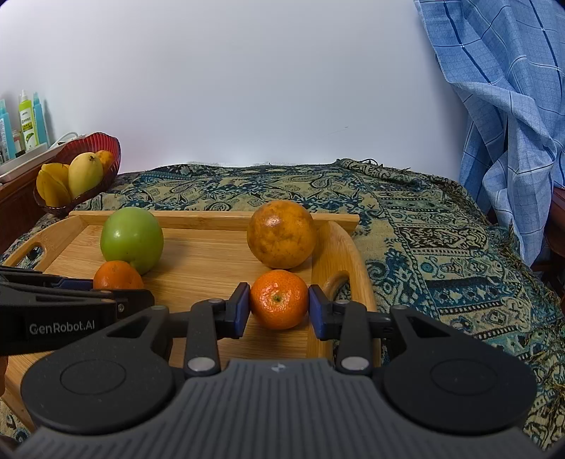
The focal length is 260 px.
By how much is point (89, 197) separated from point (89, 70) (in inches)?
17.07

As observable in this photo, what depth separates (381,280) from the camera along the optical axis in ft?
0.67

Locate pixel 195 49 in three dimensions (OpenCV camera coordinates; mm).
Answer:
(-188, -391, 470)

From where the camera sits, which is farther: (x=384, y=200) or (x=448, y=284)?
(x=384, y=200)

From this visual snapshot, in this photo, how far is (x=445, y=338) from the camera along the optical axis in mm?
60

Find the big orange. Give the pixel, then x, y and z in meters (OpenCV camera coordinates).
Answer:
[281,238], at (0.001, 0.009, 0.187)

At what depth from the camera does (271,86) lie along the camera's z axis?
505 mm

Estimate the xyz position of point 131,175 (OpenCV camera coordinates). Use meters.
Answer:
(-0.336, -0.114, 0.521)

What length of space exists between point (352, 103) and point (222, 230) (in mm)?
416

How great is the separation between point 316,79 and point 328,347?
1.694 ft

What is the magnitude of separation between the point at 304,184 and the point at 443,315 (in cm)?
28.0

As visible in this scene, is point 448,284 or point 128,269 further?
point 448,284

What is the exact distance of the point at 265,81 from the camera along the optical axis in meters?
0.50

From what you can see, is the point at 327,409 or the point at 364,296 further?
the point at 364,296

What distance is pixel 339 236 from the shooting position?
0.675ft

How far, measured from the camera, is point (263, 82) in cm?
50.2

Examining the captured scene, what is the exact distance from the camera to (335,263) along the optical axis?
187 millimetres

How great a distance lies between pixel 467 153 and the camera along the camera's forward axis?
467 millimetres
